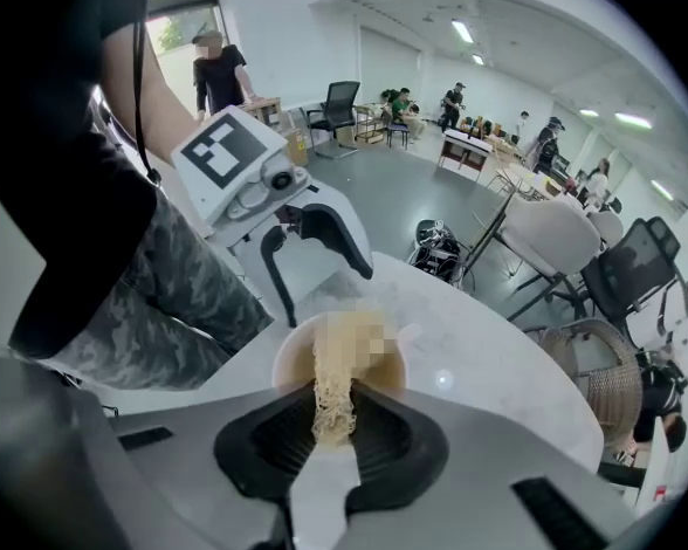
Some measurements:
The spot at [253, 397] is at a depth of 0.2 feet.
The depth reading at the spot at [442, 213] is 4.8 feet.
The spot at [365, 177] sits 6.0 feet from the camera.
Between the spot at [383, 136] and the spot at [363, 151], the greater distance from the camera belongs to the spot at [383, 136].
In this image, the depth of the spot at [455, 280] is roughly 3.0 feet.
